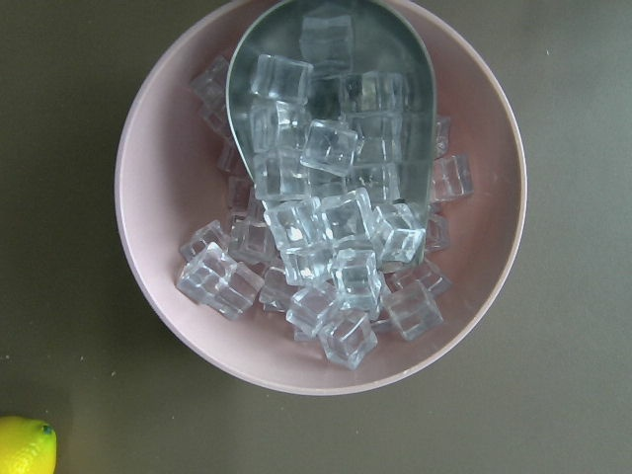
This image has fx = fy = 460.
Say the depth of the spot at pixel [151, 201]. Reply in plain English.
From where the picture was taken, the spot at pixel [151, 201] is about 9.8 inches away.
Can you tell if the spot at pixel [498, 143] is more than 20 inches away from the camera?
No
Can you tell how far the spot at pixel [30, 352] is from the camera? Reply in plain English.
The spot at pixel [30, 352] is at a depth of 12.6 inches.
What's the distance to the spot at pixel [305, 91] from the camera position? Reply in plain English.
Seen from the camera, the spot at pixel [305, 91] lies at a depth of 9.1 inches.
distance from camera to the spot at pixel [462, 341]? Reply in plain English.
In camera coordinates, the spot at pixel [462, 341] has a depth of 13.0 inches.
